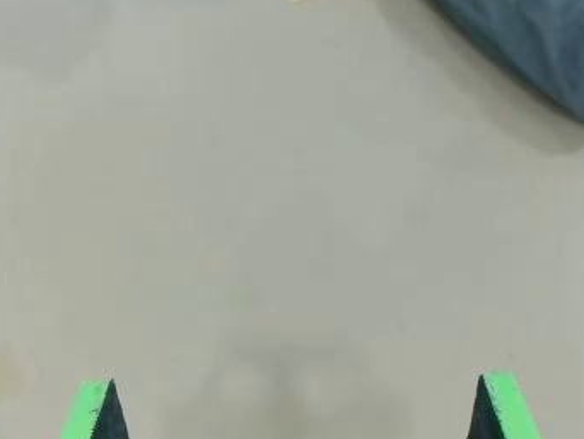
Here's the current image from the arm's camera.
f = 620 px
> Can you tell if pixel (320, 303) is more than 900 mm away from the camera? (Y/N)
N
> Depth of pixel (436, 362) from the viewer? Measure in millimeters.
438 mm
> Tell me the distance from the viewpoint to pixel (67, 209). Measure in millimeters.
461 mm
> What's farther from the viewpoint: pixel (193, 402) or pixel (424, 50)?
Pixel (424, 50)
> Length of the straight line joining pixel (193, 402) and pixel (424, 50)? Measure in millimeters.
343 mm
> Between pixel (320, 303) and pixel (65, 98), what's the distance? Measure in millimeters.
268 mm
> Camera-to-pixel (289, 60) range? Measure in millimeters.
505 mm
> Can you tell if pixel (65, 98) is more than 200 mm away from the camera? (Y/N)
Y
